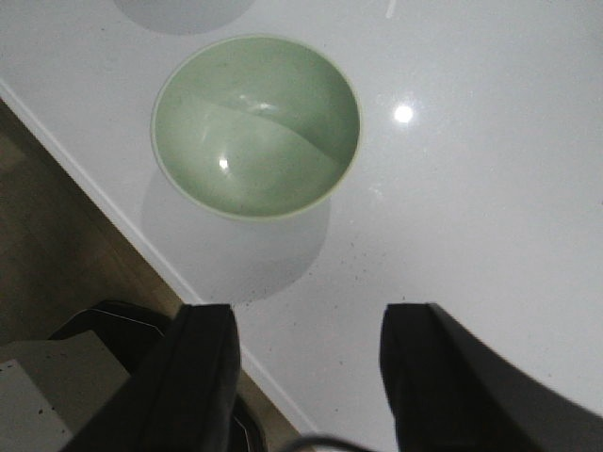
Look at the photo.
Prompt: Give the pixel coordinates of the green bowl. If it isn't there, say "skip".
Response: <256, 125>

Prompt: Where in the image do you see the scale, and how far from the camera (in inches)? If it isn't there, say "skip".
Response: skip

